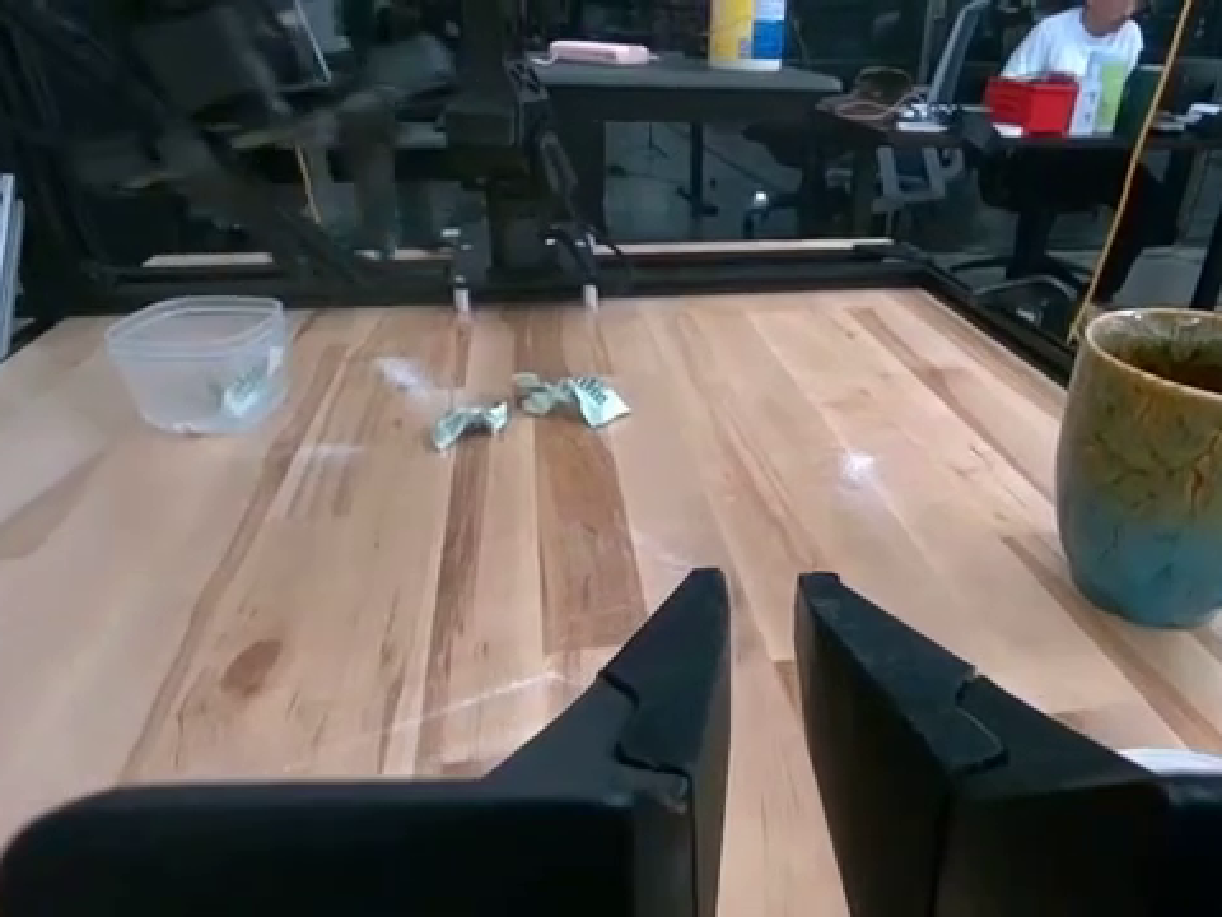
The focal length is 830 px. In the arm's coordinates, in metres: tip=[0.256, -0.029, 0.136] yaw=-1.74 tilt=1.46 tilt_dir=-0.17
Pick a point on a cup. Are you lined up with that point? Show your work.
Cup: at (1220, 403)
Where the gripper would land, going straight down: below the picture
Gap right in the picture ≈ 0.168 m
Gap up in the picture ≈ 0.169 m
Picture right, in the arm's axes = (cos(yaw), sin(yaw)) = (cos(-1.74), sin(-1.74)) = (-0.168, -0.986)
Picture up, in the arm's axes = (-sin(yaw), cos(yaw)) = (0.986, -0.168)
Move = gap right × picture right + gap up × picture up = 0.168 × (-0.168, -0.986) + 0.169 × (0.986, -0.168) = (0.138, -0.194) m
New position = tip + move = (0.256, -0.029) + (0.138, -0.194) = (0.394, -0.223) m
Length of the move = √(0.138² + (-0.194)²) = 0.238 m
Lined up (within 0.02 m)? 0.238 ≥ 0.02, so no
